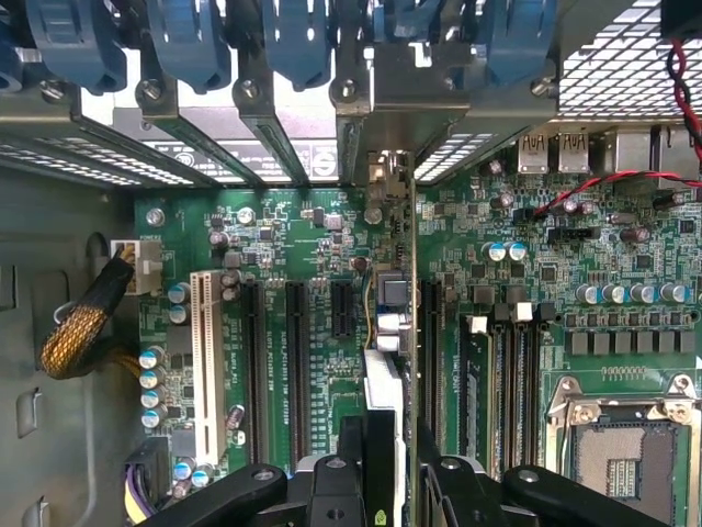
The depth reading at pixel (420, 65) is 8.9 centimeters.
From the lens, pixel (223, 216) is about 20.0 centimeters away.
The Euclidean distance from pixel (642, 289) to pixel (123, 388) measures 24.5 centimeters.
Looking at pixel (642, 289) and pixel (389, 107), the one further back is pixel (642, 289).
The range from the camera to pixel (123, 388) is 19.7 centimeters.
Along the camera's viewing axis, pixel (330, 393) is 20.5 centimeters out.
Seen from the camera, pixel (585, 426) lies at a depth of 20.6 centimeters.
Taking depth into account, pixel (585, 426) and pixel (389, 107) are 19.1 centimeters apart.
